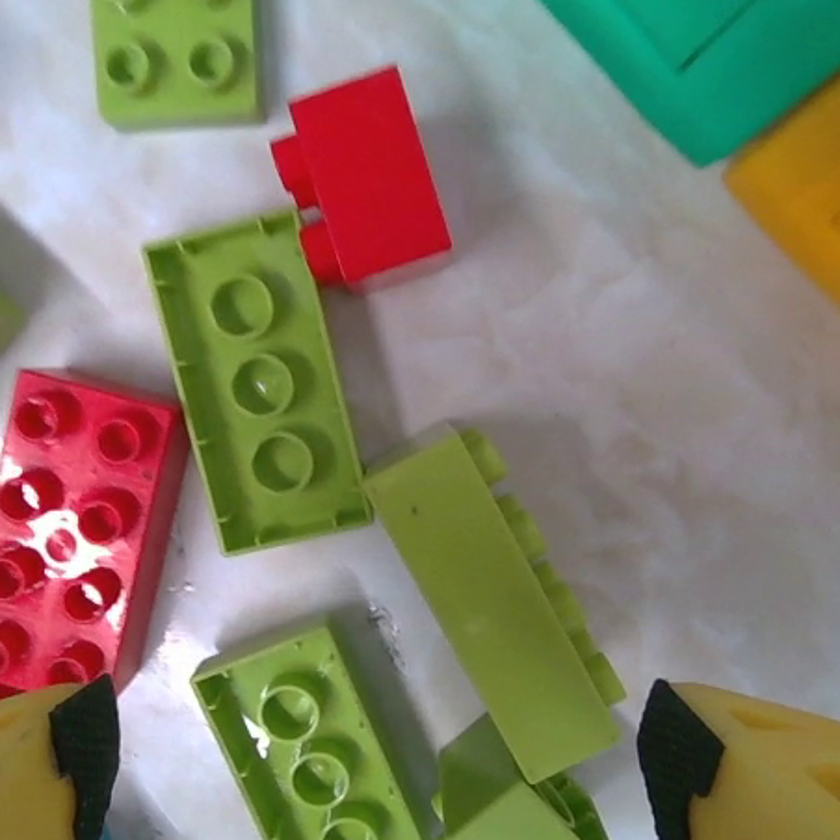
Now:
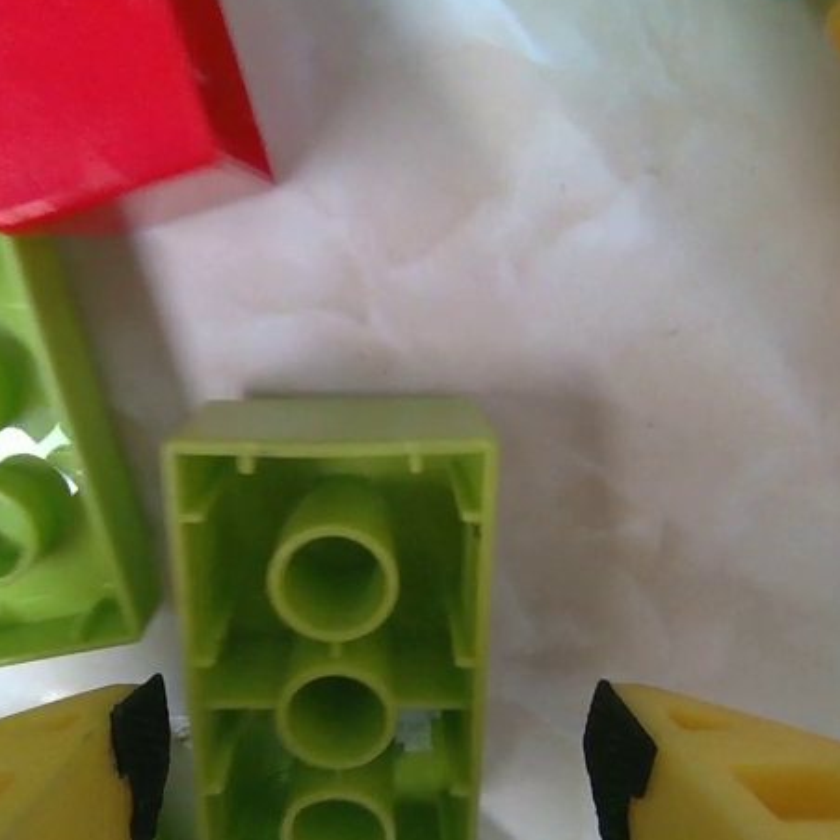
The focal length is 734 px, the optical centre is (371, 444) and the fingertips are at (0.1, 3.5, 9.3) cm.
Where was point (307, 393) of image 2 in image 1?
[461, 385]
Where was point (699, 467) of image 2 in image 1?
[695, 423]
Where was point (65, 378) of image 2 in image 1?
[335, 375]
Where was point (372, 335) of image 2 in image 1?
[497, 350]
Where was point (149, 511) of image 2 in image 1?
[365, 461]
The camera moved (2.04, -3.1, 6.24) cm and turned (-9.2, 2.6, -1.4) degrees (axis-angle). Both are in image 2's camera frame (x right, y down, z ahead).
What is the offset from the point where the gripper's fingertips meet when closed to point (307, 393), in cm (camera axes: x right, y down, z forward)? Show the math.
In image 1: (461, 385)
Lens distortion: small
Without the rotation = (461, 385) rotated by (9.2, -2.6, 1.4) degrees = (432, 266)
Shift in y = 266 − 393 = -127 px
Pixels from centre = 266 − 444 = -178 px
Depth = (focal length × move down − pixels from centre × move ahead) / shift = (734 × (-3.1) − (-178) × 6.24) / (-127) = (-2275.4 − (-1110.72)) / (-127) = -1164.68 / (-127) = 9.2 cm
Right of the camera = (x − centre x) × depth / focal length = (307 − 371) × 9.2 / 734 = -0.8 cm
Down from the camera = (y − centre y) × depth / focal length = (393 − 444) × 9.2 / 734 = -0.6 cm
From the fingertips = (right, down, depth) − fingertips = (-0.8, -0.6, 9.2) − (0.1, 3.5, 9.3) = (-0.9, -4.1, -0.1) cm
Is that point where the fingertips would close? no
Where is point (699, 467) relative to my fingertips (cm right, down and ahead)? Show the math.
In image 1: (695, 423)
Lens distortion: small
Without the rotation = (695, 423) rotated by (9.2, -2.6, 1.4) degrees = (663, 313)
Shift in y = 313 − 467 = -154 px
Pixels from centre = 313 − 444 = -131 px
Depth = (focal length × move down − pixels from centre × move ahead) / shift = (734 × (-3.1) − (-131) × 6.24) / (-154) = (-2275.4 − (-817.44)) / (-154) = -1457.96 / (-154) = 9.5 cm
Right of the camera = (x − centre x) × depth / focal length = (699 − 371) × 9.5 / 734 = 4.2 cm
Down from the camera = (y − centre y) × depth / focal length = (467 − 444) × 9.5 / 734 = 0.3 cm
From the fingertips = (right, down, depth) − fingertips = (4.2, 0.3, 9.5) − (0.1, 3.5, 9.3) = (4.1, -3.2, 0.2) cm
Is that point where the fingertips would close? no
